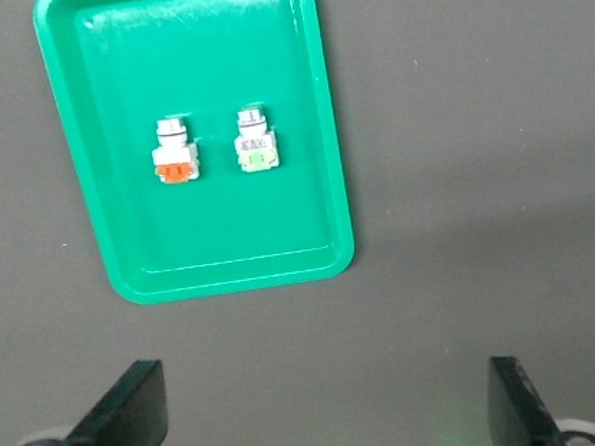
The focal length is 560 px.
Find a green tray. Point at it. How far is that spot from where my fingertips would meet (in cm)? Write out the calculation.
Where the fingertips would meet: at (329, 395), depth: about 16.4 cm
Green tray: at (202, 39), depth: about 55.2 cm
Forward = object depth - fingertip depth = 55.2 - 16.4 = 38.8 cm
Right of the fingertips: about -15.0 cm
Down from the fingertips: about -20.7 cm
Total distance = sqrt(forward^2 + right^2 + down^2) = sqrt(38.8^2 + (-15.0)^2 + (-20.7)^2) = 46.5 cm
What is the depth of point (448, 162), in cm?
59.3
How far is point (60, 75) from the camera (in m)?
0.53
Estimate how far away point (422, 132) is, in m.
0.58
